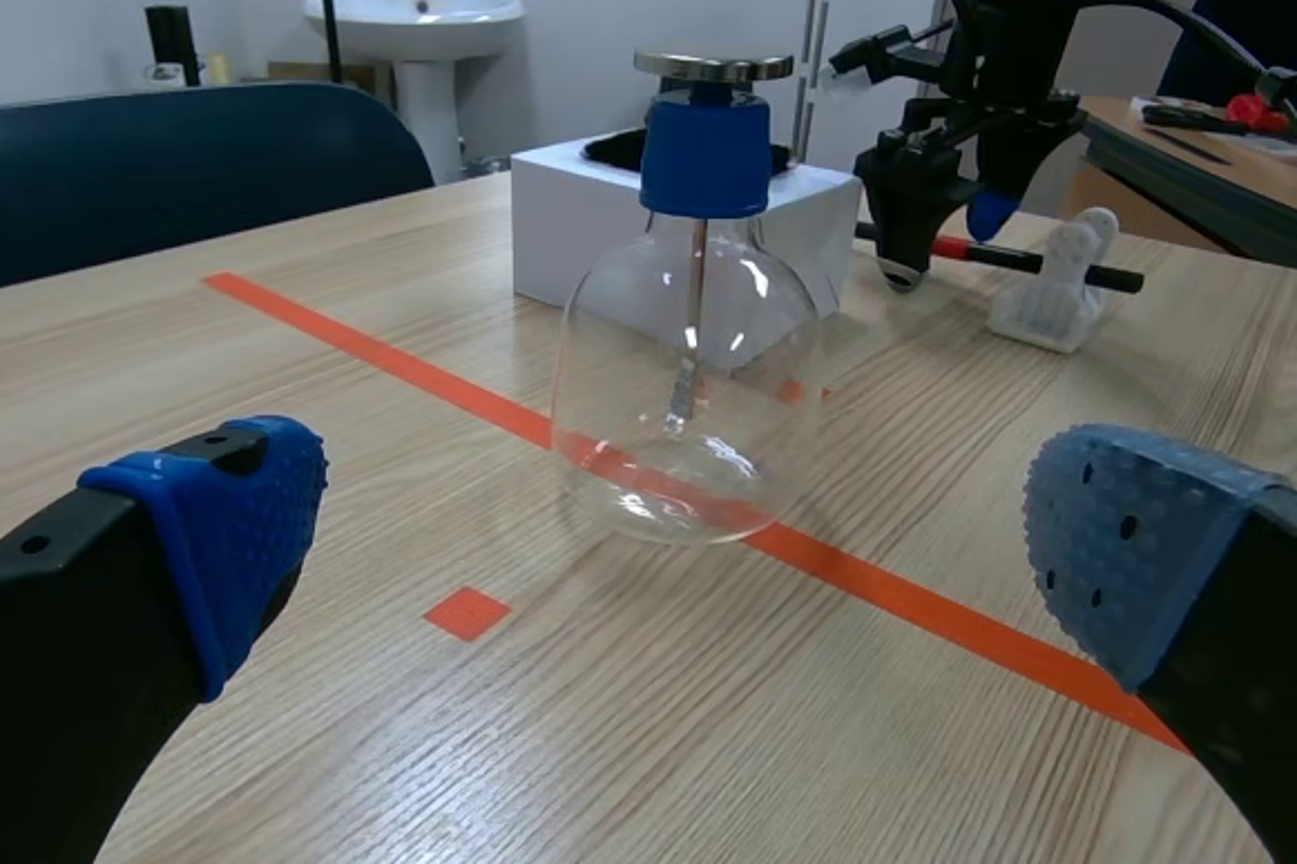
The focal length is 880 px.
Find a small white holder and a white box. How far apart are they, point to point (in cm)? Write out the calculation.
Small white holder: at (1052, 309), depth ≈ 47.5 cm
White box: at (579, 208), depth ≈ 45.2 cm
Difference in the image plane ≈ 26.2 cm
Depth difference = 47.5 − 45.2 = 2.3 cm
Distance = √(difference in the image plane² + depth difference²) = √(26.2² + 2.3²) = 26.3 cm
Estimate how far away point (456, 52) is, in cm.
229.2
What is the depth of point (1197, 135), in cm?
107.2
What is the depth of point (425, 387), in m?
0.40
